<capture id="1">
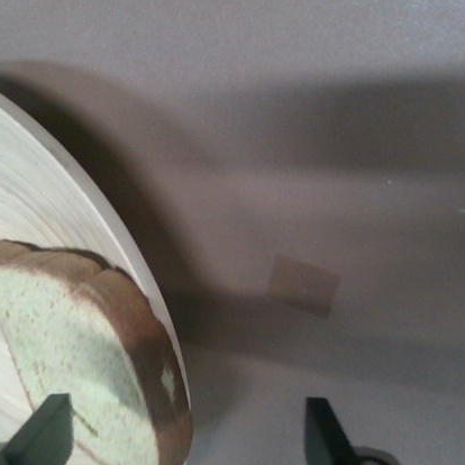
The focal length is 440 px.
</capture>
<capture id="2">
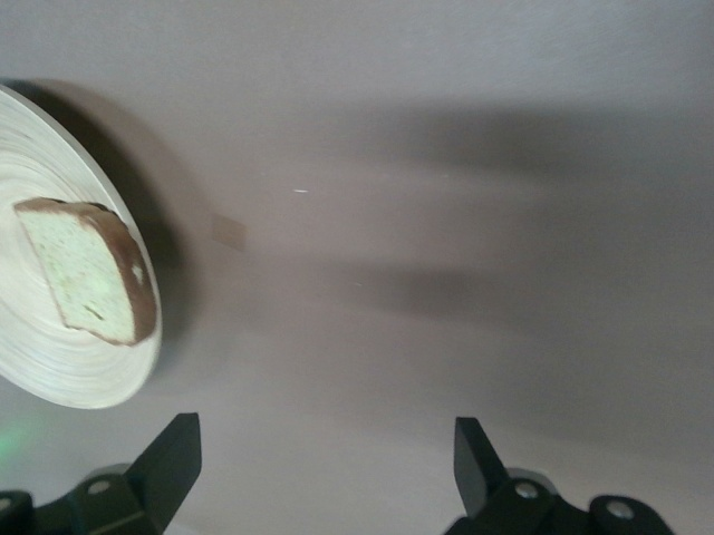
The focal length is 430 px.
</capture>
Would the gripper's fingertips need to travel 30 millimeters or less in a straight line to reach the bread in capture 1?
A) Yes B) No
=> B) No
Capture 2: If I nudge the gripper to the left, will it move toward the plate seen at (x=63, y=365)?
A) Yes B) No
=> A) Yes
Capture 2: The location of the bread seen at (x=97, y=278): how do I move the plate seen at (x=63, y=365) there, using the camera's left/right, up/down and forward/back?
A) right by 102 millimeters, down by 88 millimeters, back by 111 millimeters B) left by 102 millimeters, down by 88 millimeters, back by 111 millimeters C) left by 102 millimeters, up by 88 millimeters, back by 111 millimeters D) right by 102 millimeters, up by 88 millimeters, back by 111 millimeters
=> D) right by 102 millimeters, up by 88 millimeters, back by 111 millimeters
